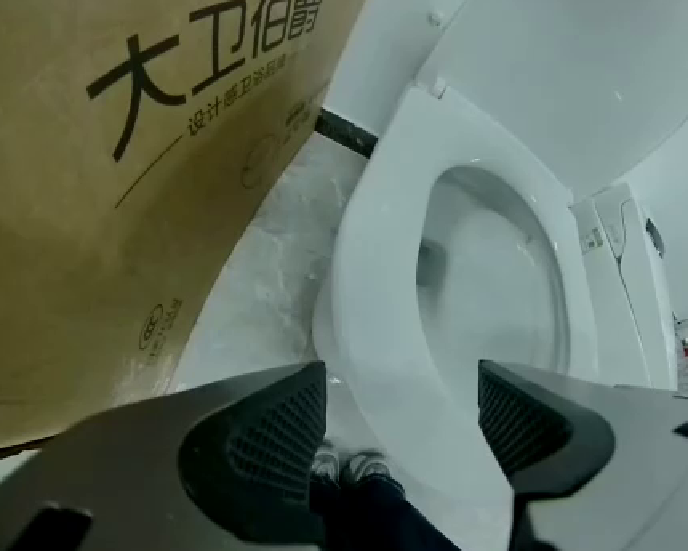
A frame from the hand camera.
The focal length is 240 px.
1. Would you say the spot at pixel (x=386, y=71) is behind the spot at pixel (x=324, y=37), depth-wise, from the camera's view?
Yes.
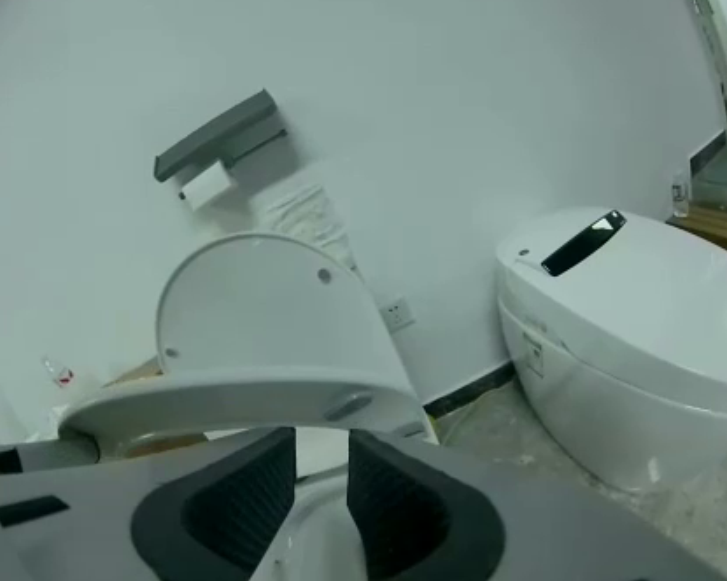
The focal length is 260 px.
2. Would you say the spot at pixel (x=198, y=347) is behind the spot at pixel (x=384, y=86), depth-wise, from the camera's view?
No.
